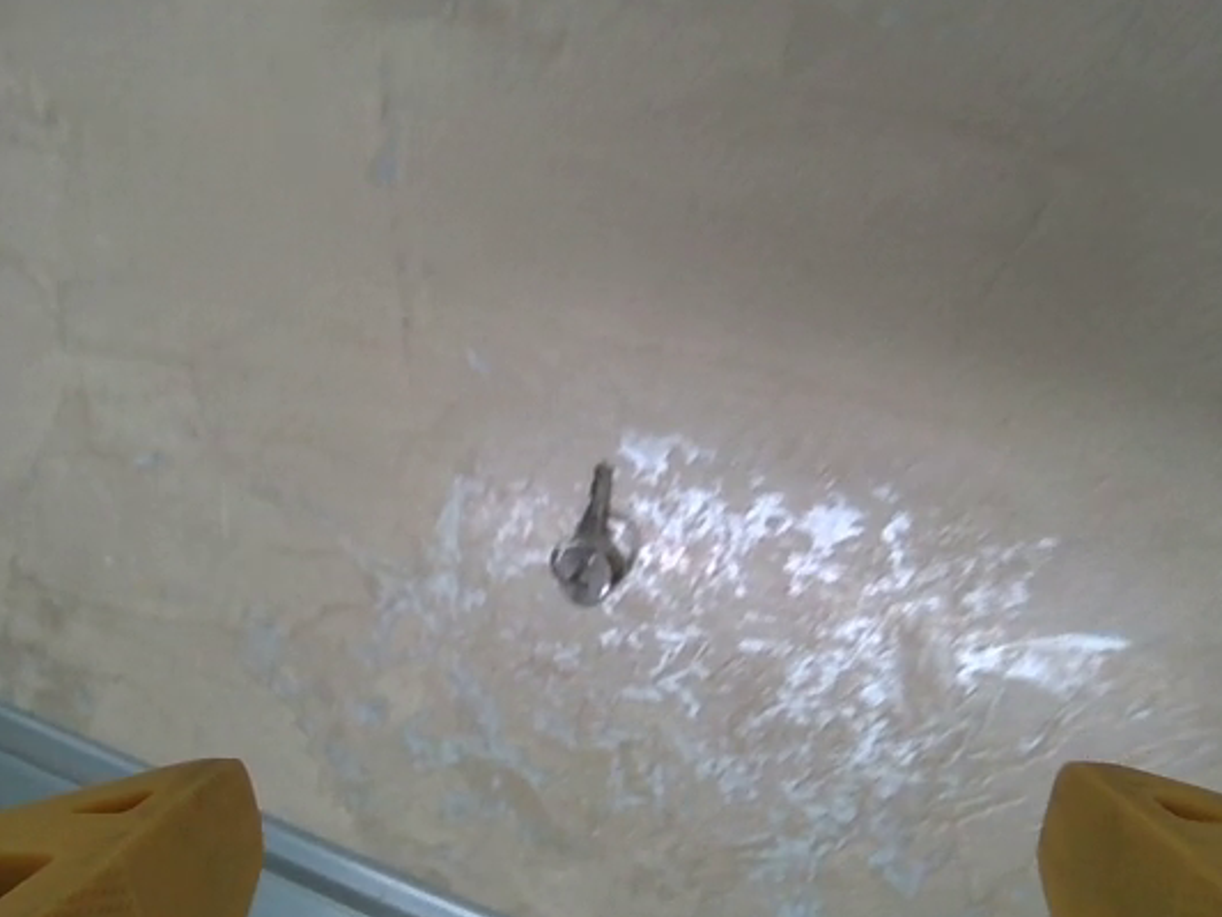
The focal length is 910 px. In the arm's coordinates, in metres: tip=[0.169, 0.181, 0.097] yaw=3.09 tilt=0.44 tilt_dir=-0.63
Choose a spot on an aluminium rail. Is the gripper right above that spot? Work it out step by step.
Aluminium rail: at (373, 908)
Spot straight below the gripper: (821, 556)
Gap right in the image ≈ -0.120 m
Gap up in the image ≈ -0.117 m
Image right, in the arm's axes = (cos(yaw), sin(yaw)) = (cos(3.09), sin(3.09)) = (-0.999, 0.052)
Image up, in the arm's axes = (-sin(yaw), cos(yaw)) = (-0.052, -0.999)
Move = gap right × image right + gap up × image up = -0.120 × (-0.999, 0.052) + (-0.117) × (-0.052, -0.999) = (0.126, 0.111) m
New position = tip + move = (0.169, 0.181) + (0.126, 0.111) = (0.295, 0.292) m
Distance to move = √(0.126² + 0.111²) = 0.168 m
Lined up (within 0.02 m)? 0.168 ≥ 0.02, so no
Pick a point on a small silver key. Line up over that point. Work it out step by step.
Small silver key: at (589, 548)
Spot straight below the gripper: (821, 556)
Gap right in the image ≈ -0.050 m
Gap up in the image ≈ -0.005 m
Image right, in the arm's axes = (cos(yaw), sin(yaw)) = (cos(3.09), sin(3.09)) = (-0.999, 0.052)
Image up, in the arm's axes = (-sin(yaw), cos(yaw)) = (-0.052, -0.999)
Move = gap right × image right + gap up × image up = -0.050 × (-0.999, 0.052) + (-0.005) × (-0.052, -0.999) = (0.050, 0.002) m
New position = tip + move = (0.169, 0.181) + (0.050, 0.002) = (0.219, 0.183) m
Distance to move = √(0.050² + 0.002²) = 0.050 m
Lined up already (within 0.02 m)? 0.050 ≥ 0.02, so no
